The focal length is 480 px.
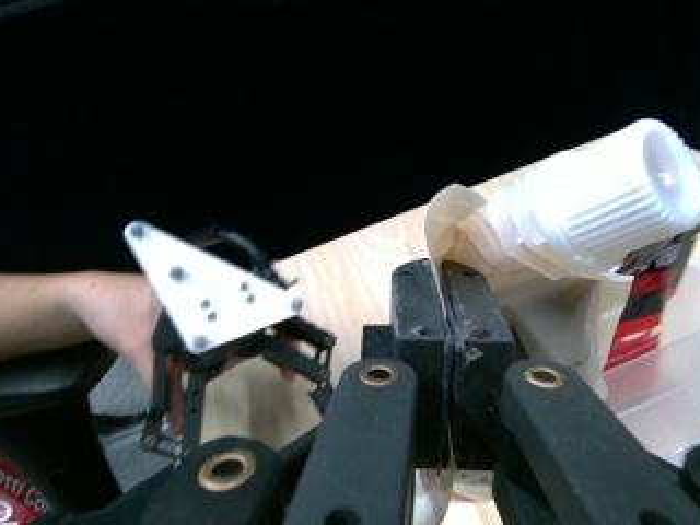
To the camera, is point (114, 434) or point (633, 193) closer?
point (633, 193)

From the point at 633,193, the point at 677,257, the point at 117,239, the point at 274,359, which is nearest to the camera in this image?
the point at 633,193

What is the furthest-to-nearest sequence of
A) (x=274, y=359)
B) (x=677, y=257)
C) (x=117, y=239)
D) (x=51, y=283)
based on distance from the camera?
(x=117, y=239) > (x=51, y=283) > (x=274, y=359) > (x=677, y=257)

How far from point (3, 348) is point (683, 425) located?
1.549 feet

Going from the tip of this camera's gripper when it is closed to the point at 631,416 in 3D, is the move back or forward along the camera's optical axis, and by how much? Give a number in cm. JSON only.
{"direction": "forward", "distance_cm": 11.1}

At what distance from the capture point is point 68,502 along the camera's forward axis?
488mm

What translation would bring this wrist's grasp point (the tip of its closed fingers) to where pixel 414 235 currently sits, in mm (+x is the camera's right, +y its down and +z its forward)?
(56, -37, 423)

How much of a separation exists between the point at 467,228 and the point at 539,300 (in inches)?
1.37

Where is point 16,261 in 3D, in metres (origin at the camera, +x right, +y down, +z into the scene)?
(-0.653, -0.002, 0.984)

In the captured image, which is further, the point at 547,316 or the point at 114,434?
the point at 114,434

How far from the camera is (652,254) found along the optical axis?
21.4 centimetres

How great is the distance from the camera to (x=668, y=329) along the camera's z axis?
0.275 m

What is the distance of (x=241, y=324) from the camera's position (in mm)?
251

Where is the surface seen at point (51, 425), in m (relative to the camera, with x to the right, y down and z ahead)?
(-0.264, 0.145, 0.442)

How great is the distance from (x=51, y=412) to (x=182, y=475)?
1.530 ft

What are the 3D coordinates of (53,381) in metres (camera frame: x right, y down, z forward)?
(-0.230, 0.093, 0.387)

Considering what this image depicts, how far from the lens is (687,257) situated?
0.226 meters

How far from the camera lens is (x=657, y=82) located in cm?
113.7

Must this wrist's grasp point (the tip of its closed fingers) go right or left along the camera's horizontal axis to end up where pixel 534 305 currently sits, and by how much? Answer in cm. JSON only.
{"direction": "right", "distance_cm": 3.1}

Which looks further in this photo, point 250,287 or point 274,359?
point 274,359

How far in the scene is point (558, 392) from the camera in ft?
0.209

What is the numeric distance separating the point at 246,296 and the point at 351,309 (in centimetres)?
21.3

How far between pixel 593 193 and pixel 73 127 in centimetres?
100.4

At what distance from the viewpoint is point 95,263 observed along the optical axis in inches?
39.99

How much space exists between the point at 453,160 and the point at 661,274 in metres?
0.903

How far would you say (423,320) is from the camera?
8.1 cm

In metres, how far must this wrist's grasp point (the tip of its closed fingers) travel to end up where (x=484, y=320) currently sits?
0.032
